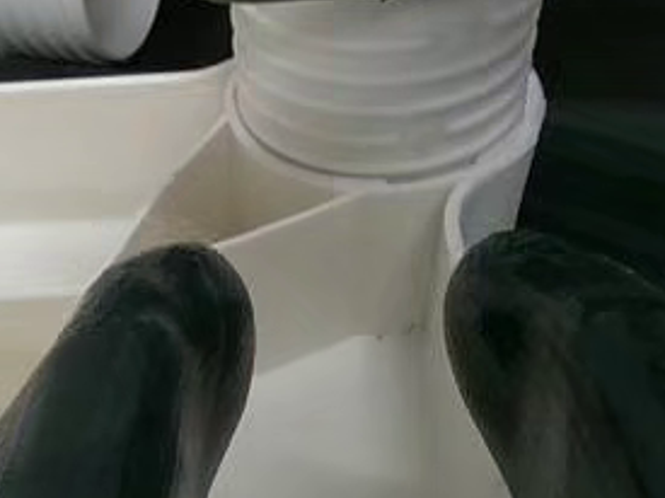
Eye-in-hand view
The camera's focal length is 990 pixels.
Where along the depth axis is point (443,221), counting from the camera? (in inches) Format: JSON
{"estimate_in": 6.0}
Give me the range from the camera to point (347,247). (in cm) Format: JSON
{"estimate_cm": 15.4}
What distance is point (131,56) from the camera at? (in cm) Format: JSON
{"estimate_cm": 21.6}
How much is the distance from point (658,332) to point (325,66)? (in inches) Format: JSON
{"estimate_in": 2.9}
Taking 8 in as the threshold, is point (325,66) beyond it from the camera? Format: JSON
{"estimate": false}
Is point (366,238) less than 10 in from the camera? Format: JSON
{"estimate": true}
